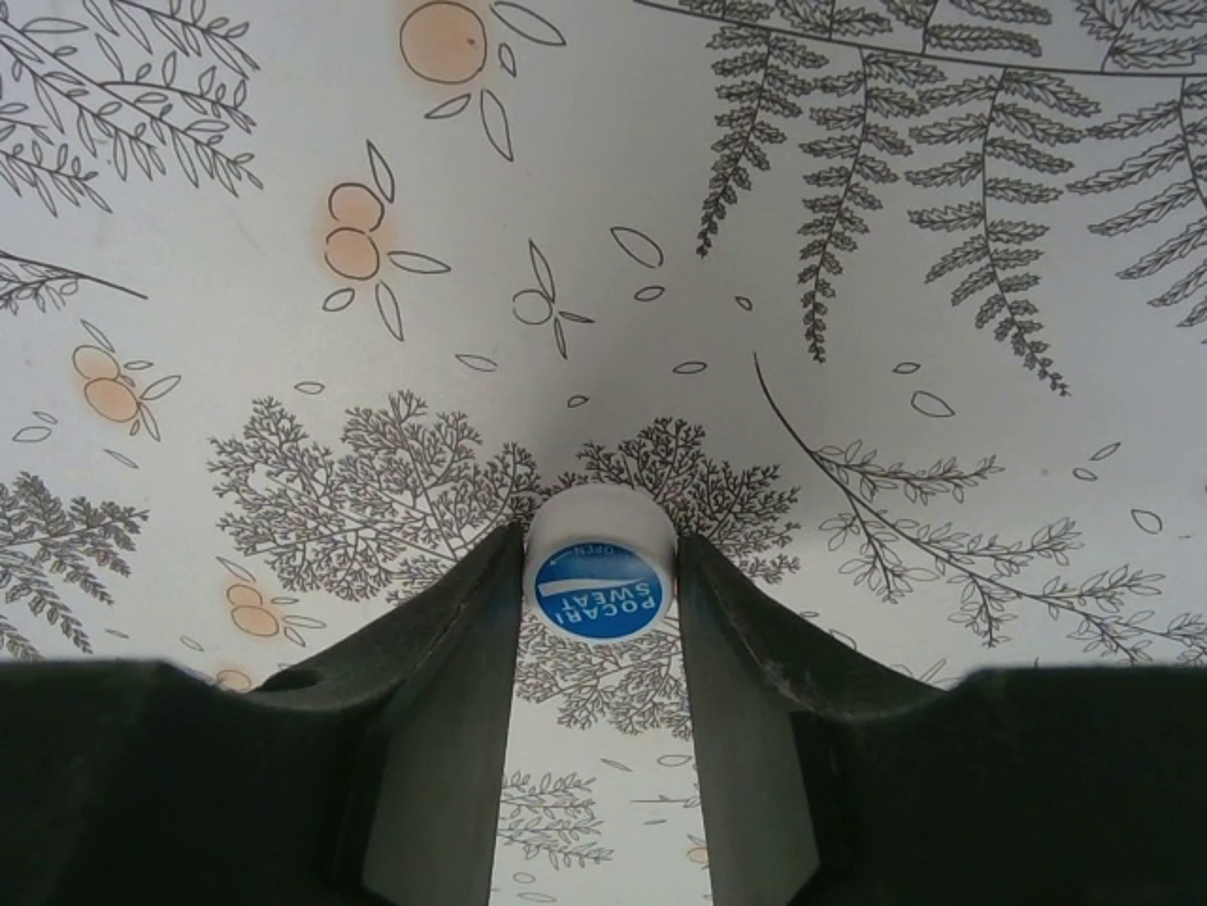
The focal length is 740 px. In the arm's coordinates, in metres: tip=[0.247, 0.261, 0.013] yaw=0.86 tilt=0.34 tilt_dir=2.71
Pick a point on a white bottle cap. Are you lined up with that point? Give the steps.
White bottle cap: pixel (600, 538)
Spot straight below the gripper: (598, 545)
Error right in the image ≈ 0.001 m
Error up in the image ≈ 0.011 m
Image right, in the arm's axes = (cos(yaw), sin(yaw)) = (cos(0.86), sin(0.86)) = (0.652, 0.758)
Image up, in the arm's axes = (-sin(yaw), cos(yaw)) = (-0.758, 0.652)
Move = error right × image right + error up × image up = 0.001 × (0.652, 0.758) + 0.011 × (-0.758, 0.652) = (-0.008, 0.008) m
Goal = tip + move = (0.247, 0.261) + (-0.008, 0.008) = (0.239, 0.269) m
Distance to move = √((-0.008)² + 0.008²) = 0.011 m
Lined up (within 0.02 m)? 0.011 < 0.02, so yes
